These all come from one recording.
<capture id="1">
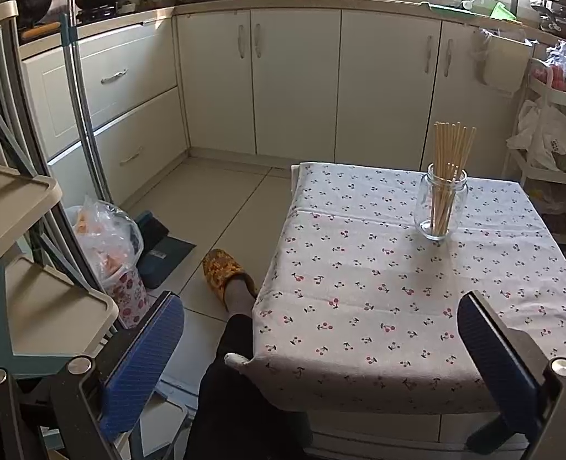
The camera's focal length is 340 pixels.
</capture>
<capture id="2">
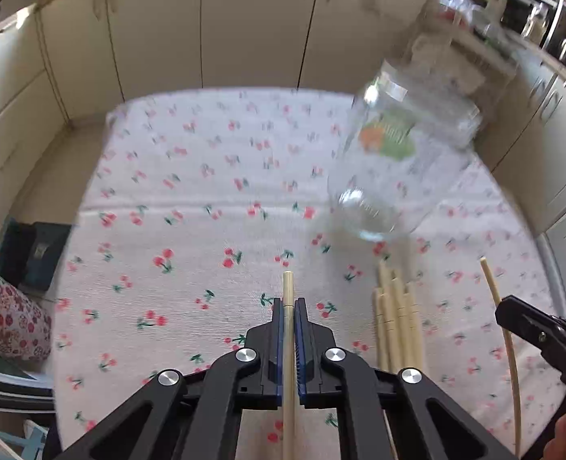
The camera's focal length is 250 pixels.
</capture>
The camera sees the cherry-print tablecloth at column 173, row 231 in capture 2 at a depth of 17 centimeters.
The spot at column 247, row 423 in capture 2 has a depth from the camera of 11 centimeters.
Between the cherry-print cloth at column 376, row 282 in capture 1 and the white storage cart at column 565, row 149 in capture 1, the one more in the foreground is the cherry-print cloth.
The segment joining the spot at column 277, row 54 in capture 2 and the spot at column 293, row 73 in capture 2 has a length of 10 centimeters.
